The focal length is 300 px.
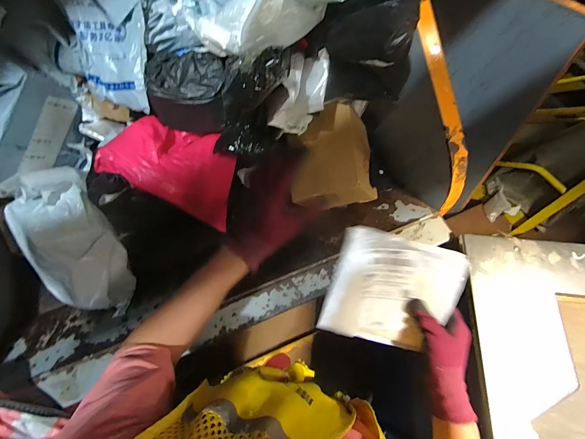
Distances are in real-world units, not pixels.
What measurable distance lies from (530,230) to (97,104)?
71.15 inches

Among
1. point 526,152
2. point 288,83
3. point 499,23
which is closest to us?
point 288,83

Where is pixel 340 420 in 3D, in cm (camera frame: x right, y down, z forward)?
(5.9, 24.4, 36.4)

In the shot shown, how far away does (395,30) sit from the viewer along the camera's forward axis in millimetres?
443

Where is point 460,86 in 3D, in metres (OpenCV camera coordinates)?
(0.729, -0.576, 1.294)

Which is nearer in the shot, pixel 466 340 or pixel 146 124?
pixel 466 340

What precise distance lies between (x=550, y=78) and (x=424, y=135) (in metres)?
0.748

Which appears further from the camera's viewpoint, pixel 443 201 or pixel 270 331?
pixel 270 331

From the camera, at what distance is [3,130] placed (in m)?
0.602

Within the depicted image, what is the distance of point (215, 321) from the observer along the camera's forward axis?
585 millimetres

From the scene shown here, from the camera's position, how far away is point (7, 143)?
2.049 ft

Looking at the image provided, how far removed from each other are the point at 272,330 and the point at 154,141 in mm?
1011

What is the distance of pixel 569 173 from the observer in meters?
1.208

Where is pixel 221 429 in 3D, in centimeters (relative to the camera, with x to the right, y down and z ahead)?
(-6.5, 19.3, 27.4)

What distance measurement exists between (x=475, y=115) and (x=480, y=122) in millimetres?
37

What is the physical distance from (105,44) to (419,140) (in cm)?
65.5

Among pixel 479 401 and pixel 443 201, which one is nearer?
pixel 479 401

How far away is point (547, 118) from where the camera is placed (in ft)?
4.040

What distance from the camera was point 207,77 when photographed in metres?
0.521

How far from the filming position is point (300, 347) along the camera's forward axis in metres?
1.311

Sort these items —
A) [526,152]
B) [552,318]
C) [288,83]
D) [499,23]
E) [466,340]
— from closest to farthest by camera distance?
1. [466,340]
2. [288,83]
3. [552,318]
4. [499,23]
5. [526,152]

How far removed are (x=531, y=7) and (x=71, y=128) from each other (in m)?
1.455

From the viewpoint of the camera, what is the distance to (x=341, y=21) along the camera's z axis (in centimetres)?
46.7
